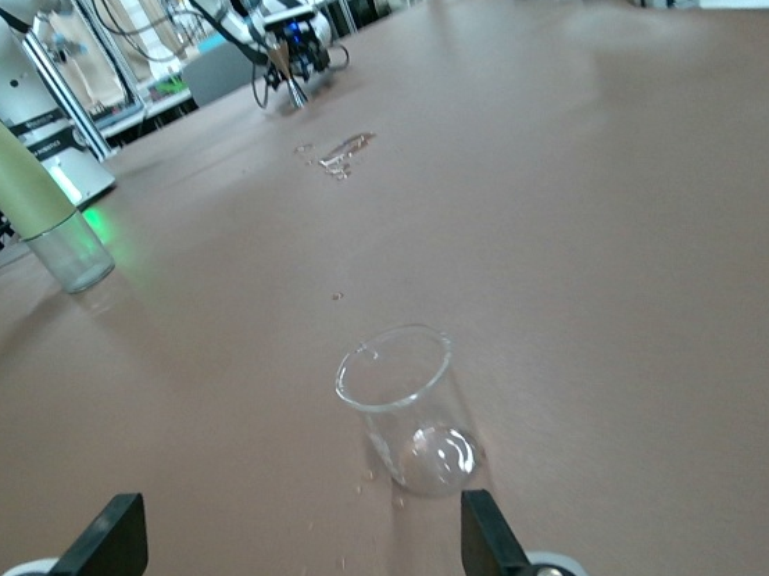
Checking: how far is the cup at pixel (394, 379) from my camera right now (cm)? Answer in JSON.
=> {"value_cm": 30.3}
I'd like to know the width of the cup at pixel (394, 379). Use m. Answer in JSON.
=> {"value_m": 0.050}
